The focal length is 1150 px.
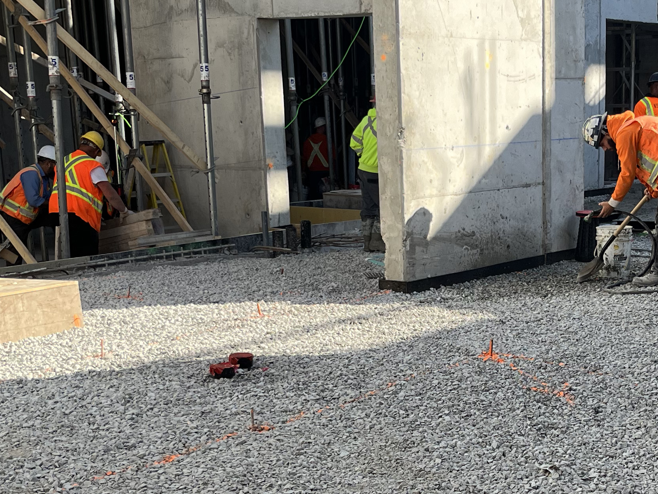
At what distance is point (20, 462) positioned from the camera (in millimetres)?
5364

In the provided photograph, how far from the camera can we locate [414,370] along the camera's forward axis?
22.5ft

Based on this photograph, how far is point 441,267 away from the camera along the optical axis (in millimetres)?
9861

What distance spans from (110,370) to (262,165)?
609 cm

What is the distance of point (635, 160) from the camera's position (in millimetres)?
8969

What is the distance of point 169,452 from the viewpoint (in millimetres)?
5424

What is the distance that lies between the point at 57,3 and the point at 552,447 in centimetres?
867

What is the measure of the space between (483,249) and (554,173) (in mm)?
1263

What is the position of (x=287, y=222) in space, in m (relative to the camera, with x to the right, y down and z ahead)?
(-0.44, -0.26, 13.16)

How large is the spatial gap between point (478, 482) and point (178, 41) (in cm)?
937

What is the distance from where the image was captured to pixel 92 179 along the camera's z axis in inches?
458

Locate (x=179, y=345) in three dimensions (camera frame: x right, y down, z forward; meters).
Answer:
(-0.98, 0.66, 7.79)

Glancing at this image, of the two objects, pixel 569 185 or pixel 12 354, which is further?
pixel 569 185

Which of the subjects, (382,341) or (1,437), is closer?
(1,437)

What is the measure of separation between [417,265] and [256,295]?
53.7 inches

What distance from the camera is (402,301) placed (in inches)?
364

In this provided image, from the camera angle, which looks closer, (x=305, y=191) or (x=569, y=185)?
(x=569, y=185)

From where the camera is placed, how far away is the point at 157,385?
6.70 meters

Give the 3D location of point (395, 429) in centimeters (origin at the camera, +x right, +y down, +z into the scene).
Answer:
(32, 90, 565)

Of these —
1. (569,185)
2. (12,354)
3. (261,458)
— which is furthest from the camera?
(569,185)

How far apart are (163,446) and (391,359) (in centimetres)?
204

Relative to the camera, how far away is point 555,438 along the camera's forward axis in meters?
5.37

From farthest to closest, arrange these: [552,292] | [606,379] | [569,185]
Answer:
1. [569,185]
2. [552,292]
3. [606,379]
